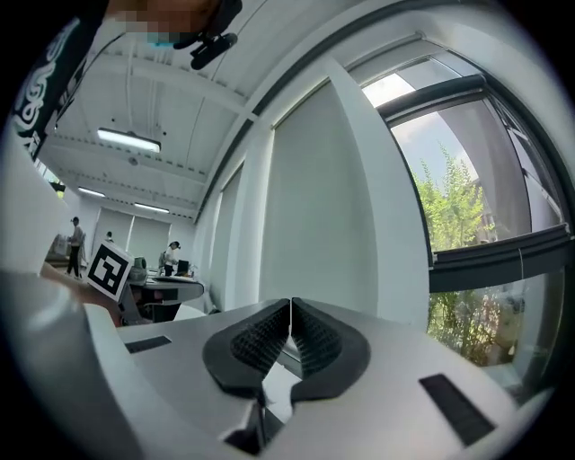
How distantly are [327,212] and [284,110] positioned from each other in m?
1.30

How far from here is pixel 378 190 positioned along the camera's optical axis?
0.28 meters

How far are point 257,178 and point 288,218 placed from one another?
0.53 metres

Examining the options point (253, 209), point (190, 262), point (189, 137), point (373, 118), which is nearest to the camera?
point (373, 118)

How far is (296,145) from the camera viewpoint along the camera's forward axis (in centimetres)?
92.2

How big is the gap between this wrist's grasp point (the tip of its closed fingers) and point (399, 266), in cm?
24.6

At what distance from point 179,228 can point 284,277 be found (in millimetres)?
5829

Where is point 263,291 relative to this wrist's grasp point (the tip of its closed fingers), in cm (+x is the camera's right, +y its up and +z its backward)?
(-17.0, -37.0, -77.7)

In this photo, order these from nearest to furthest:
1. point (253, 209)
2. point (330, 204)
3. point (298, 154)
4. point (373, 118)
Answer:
point (373, 118) < point (330, 204) < point (298, 154) < point (253, 209)

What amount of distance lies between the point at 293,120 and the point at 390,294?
1.43 m

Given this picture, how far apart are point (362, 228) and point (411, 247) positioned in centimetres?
28.0

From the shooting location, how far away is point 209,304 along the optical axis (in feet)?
4.94

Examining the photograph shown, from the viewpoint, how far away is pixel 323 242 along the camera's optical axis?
598 millimetres

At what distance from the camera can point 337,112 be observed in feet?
2.19

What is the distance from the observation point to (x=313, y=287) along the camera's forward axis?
1.935 ft

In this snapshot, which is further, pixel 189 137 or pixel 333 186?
pixel 189 137

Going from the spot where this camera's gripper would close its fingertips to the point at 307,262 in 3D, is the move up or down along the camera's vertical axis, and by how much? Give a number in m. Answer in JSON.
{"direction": "down", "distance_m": 0.104}

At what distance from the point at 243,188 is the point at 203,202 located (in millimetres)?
3149

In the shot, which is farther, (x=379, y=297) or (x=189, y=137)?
(x=189, y=137)

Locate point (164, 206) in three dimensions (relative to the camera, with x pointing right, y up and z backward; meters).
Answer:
(-4.076, 0.805, -3.481)

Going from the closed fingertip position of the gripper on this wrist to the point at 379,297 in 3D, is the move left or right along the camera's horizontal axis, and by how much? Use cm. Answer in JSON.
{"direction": "right", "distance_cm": 19.4}

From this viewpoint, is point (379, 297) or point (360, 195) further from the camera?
point (360, 195)

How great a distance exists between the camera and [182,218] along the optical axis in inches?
184.62

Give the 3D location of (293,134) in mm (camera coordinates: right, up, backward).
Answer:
(35, 810, -995)

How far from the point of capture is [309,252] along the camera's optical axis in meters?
0.65

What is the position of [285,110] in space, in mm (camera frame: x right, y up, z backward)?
(-41, 1253, -1129)

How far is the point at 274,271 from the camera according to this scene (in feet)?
2.73
